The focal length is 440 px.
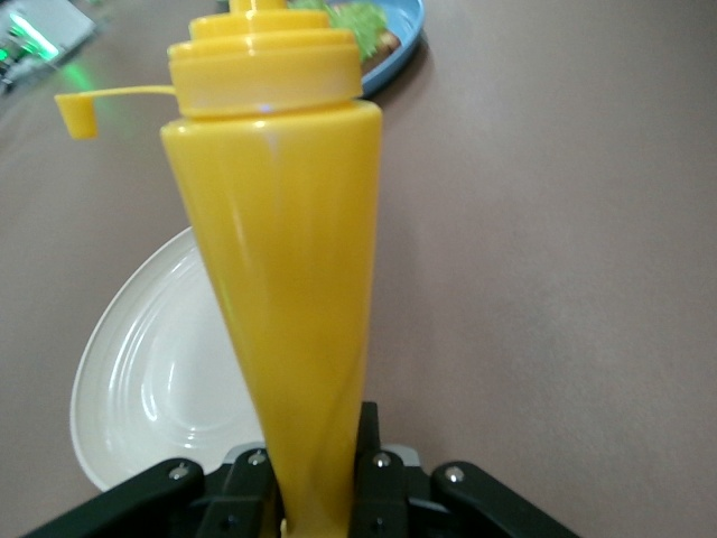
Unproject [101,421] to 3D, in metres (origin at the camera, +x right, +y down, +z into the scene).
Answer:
(-0.158, 0.092, 0.260)

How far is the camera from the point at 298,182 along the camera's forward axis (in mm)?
83

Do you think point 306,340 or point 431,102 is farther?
point 431,102

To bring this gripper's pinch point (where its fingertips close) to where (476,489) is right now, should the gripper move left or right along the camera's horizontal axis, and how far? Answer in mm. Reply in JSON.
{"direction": "right", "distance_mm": 38}

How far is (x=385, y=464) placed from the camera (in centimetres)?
11.5

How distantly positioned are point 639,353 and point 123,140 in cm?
60.3

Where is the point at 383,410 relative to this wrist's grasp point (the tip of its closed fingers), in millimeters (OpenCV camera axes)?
(22, 11, 54)

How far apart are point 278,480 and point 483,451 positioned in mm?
110

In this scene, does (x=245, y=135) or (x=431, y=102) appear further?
(x=431, y=102)

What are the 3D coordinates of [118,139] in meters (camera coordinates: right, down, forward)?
(-0.322, -0.174, 0.569)

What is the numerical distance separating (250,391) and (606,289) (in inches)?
7.27

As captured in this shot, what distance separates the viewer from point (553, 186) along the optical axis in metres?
0.264

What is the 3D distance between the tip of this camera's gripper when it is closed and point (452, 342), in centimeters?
8.9

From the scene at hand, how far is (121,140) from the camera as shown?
1.842 feet

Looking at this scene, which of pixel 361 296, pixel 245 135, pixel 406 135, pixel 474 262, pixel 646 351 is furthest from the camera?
pixel 406 135

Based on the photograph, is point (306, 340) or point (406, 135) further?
point (406, 135)

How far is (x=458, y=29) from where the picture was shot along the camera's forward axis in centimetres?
42.1

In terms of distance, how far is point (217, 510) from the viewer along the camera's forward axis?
91mm

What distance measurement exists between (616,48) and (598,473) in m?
0.303

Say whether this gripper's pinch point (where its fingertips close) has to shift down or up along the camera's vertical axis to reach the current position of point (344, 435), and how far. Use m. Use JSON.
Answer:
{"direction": "up", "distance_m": 0.018}

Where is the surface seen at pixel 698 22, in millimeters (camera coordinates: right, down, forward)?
(238, -175, 305)

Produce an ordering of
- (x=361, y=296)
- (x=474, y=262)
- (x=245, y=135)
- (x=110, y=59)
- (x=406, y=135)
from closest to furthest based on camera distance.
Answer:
(x=245, y=135) → (x=361, y=296) → (x=474, y=262) → (x=406, y=135) → (x=110, y=59)

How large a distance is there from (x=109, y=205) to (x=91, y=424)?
28.5 cm

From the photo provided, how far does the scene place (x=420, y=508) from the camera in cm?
10.6

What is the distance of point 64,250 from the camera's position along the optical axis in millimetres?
440

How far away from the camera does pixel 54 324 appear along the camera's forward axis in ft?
1.211

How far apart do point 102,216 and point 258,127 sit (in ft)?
1.493
